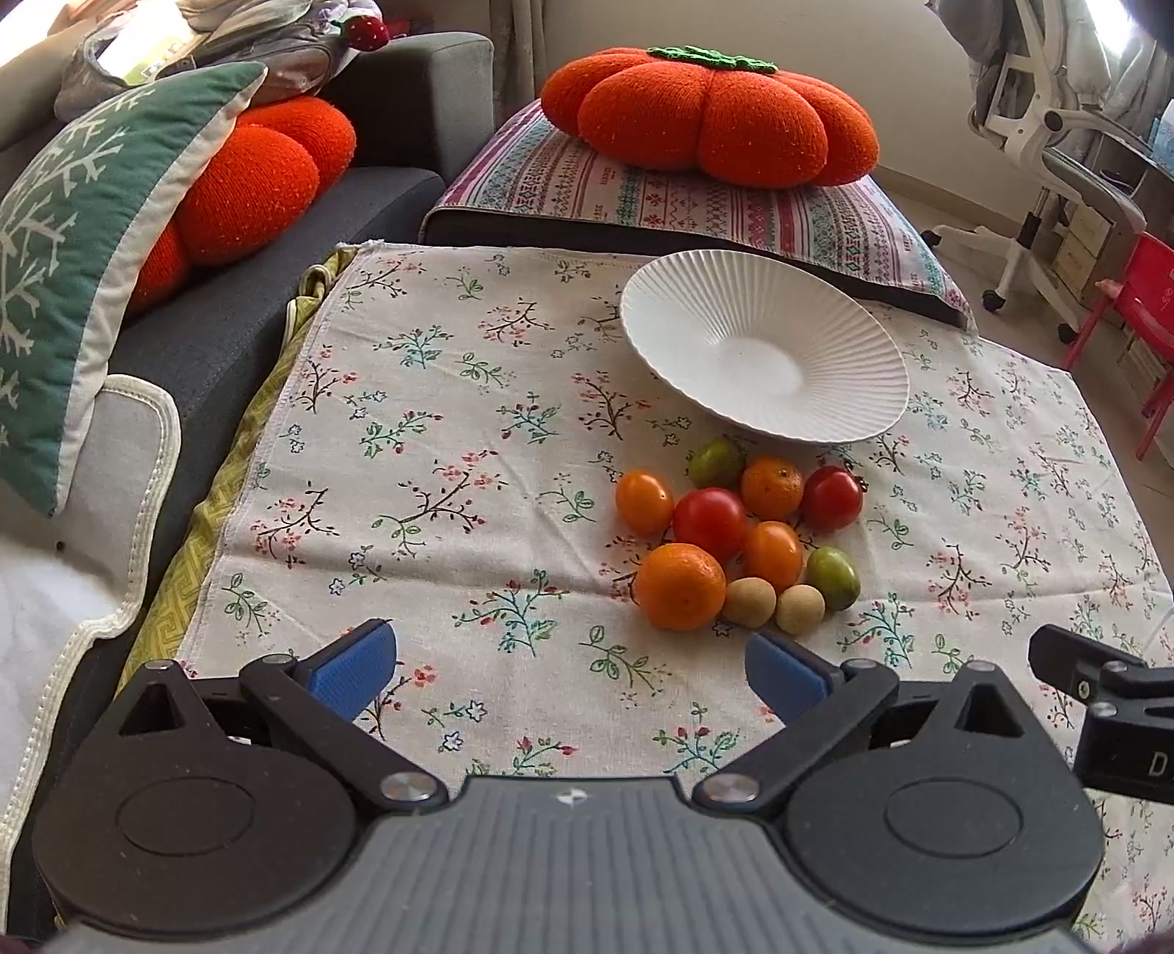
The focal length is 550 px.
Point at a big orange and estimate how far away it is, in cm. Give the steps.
Pixel: (679, 588)
Edges: (647, 555), (712, 620)
Size in the image = √((712 - 647)² + (620 - 555)²) = 92 px
Real size ≈ 4.4 cm
Distance from the camera = focal length × real size / size in the image = 550 × 4.4 / 92 = 26.3 cm
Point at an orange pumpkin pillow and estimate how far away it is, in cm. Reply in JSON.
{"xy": [752, 124], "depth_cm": 36.7}
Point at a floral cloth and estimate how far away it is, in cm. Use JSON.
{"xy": [462, 412], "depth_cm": 34.9}
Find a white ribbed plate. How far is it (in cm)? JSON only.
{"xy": [756, 339], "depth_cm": 39.6}
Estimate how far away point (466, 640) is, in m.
0.260
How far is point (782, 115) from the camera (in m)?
0.362
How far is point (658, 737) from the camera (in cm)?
23.3
